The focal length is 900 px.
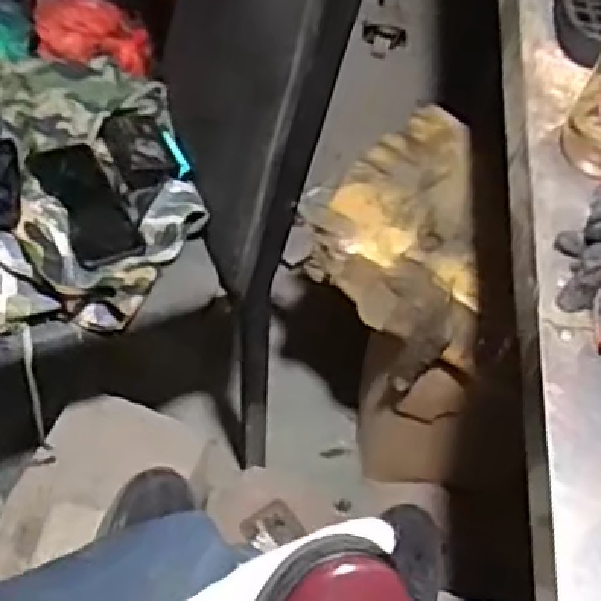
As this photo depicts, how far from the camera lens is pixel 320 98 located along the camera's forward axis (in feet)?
2.795

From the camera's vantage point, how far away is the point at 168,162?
109.1cm

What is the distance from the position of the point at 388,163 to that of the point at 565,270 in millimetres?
521

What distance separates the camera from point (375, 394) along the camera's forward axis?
132.0 centimetres

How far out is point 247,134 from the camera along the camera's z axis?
940 millimetres

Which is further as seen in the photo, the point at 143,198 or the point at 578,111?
the point at 143,198

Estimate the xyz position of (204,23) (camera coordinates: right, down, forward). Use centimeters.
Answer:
(-10.4, -29.5, 102.0)

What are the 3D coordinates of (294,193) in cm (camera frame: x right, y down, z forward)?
(-0.6, -10.5, 93.5)

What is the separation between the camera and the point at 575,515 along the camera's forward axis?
0.624 meters

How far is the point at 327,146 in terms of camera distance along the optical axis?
2130 millimetres

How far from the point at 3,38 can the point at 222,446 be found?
0.770 m

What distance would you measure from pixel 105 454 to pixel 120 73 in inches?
18.91

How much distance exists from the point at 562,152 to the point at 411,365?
0.372 m

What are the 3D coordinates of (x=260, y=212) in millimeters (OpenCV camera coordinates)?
(-41, -89, 955)

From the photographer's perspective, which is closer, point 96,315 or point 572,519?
point 572,519

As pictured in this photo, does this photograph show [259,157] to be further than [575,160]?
Yes

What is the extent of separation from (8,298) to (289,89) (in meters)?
0.364

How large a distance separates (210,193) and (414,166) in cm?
33.1

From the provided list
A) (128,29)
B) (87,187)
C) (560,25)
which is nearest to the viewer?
(560,25)

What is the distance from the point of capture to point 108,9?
5.014ft

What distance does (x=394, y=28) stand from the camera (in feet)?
6.794

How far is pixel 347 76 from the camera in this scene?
2.115 m

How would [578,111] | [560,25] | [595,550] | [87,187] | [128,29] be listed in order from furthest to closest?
[87,187] > [128,29] > [560,25] > [578,111] > [595,550]
